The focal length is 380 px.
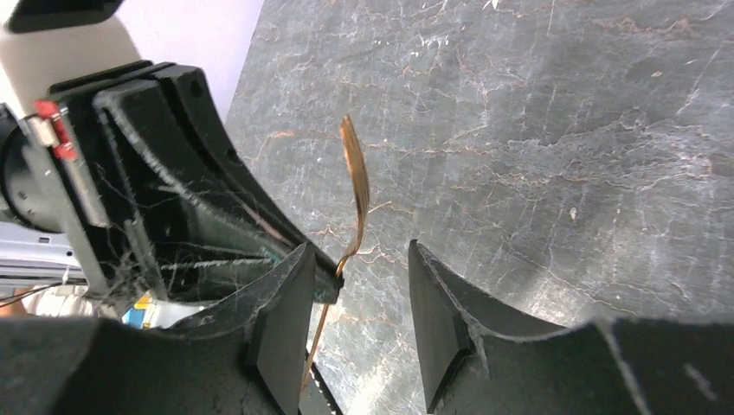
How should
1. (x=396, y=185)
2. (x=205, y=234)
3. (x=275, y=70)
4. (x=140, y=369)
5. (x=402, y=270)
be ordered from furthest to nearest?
(x=275, y=70) → (x=396, y=185) → (x=402, y=270) → (x=205, y=234) → (x=140, y=369)

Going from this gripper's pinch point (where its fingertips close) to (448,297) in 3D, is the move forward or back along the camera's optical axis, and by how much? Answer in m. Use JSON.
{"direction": "back", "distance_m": 0.060}

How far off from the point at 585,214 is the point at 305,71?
1.242ft

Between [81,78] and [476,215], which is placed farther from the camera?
[476,215]

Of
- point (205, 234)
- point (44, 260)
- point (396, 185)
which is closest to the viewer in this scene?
point (205, 234)

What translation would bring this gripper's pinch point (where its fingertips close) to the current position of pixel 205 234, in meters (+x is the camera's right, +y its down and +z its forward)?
(-0.069, -0.005, 0.017)

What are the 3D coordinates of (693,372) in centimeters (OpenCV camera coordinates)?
(2.7, 1.4, 3.1)

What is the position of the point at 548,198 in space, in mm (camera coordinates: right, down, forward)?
(101, -6, 205)

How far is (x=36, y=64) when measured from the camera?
4.94 inches

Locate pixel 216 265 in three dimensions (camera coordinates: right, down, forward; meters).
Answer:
(-0.068, 0.026, 0.171)

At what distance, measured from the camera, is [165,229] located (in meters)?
0.161

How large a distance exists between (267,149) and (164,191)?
1.240 feet

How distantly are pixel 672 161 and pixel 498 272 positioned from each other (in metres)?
0.099

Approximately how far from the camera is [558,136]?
206mm

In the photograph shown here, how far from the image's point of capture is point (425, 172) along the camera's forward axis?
279 mm

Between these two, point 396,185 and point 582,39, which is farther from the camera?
point 396,185

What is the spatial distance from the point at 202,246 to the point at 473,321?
136 millimetres

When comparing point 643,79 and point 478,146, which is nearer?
point 643,79

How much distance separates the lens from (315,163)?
408 mm

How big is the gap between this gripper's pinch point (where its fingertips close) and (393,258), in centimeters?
14.4

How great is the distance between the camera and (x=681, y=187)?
16.1 cm

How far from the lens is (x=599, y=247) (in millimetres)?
181

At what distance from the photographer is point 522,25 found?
0.774ft

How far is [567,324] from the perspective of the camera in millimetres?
187

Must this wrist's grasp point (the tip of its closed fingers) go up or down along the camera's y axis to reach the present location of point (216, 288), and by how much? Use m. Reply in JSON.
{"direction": "down", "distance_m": 0.021}

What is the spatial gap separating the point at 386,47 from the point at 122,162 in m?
0.267

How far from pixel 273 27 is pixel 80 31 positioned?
0.493 meters
